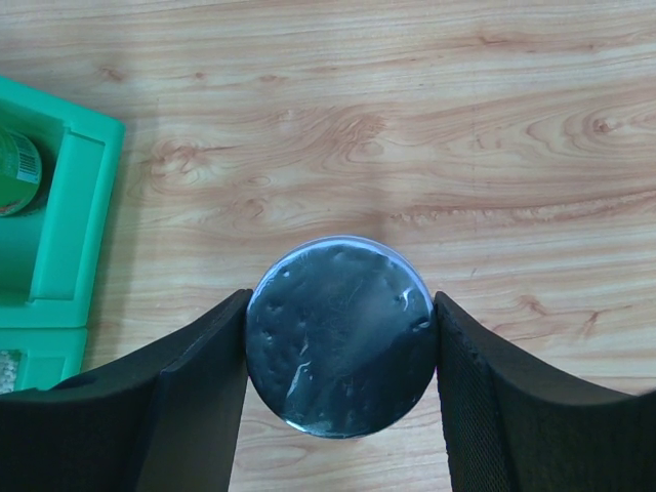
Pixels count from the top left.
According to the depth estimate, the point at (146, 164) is 11.4 inches from the camera.
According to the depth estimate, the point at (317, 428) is 4.9 inches from the camera.
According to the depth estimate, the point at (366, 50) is 11.2 inches from the camera.
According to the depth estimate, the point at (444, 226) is 10.9 inches from the camera.
